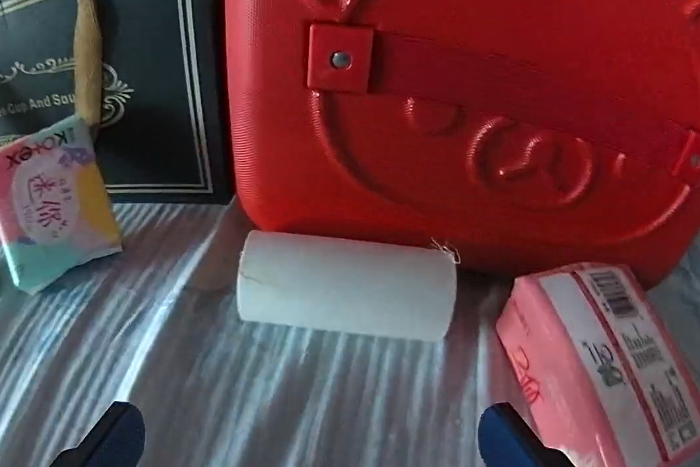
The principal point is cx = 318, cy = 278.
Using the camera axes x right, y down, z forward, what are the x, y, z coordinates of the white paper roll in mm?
[-6, -3, 184]
